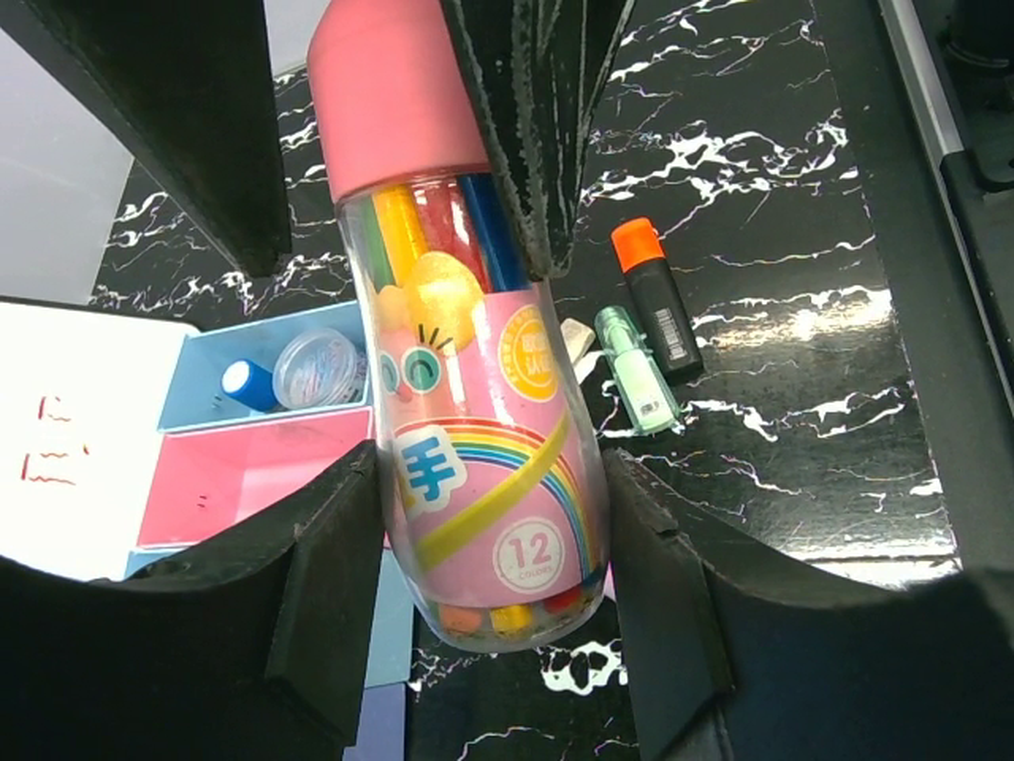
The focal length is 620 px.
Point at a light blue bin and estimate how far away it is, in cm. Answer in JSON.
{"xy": [190, 397], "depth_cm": 43.3}
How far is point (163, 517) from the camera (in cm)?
39.7
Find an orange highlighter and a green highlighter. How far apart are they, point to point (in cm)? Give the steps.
Orange highlighter: at (659, 303), depth ≈ 36.8 cm
Green highlighter: at (642, 374), depth ≈ 35.6 cm
Difference in the image plane ≈ 4.5 cm
Depth difference = 36.8 − 35.6 = 1.2 cm
Total distance = √(difference in the image plane² + depth difference²) = √(4.5² + 1.2²) = 4.7 cm
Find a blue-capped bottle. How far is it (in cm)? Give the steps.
Position in the image: (246, 382)
Edge pixels: (225, 371), (275, 396)
Apparent size = √((275 − 225)² + (396 − 371)²) = 56 px
Physical size ≈ 3.6 cm
Depth = focal length × physical size / apparent size = 620 × 3.6 / 56 = 39.9 cm
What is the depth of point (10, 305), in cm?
46.3
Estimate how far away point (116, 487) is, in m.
0.44
